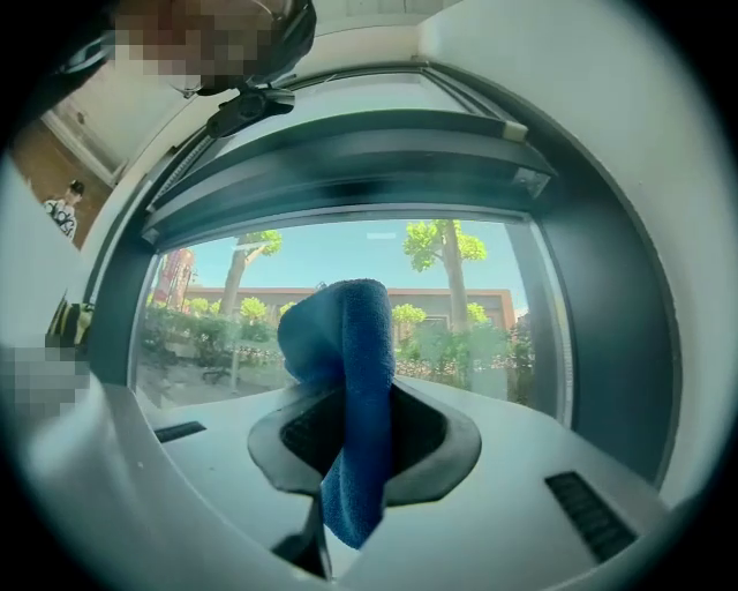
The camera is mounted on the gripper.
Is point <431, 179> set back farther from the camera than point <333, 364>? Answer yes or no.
yes

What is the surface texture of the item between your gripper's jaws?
It has a soft, fuzzy texture like terry towelling.

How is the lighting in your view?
Bright daylight through the window

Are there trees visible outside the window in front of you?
Yes, there are trees with green leaves outside the window.

